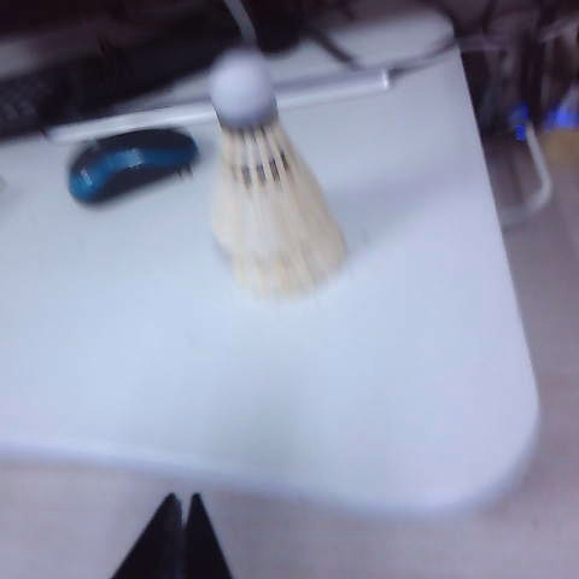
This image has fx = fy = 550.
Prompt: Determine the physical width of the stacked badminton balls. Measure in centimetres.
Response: Around 4.5 cm across.

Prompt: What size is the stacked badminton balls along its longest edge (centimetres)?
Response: Probably 10.8 cm.

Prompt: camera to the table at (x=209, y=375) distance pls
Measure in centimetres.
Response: Its depth is about 25.1 cm.

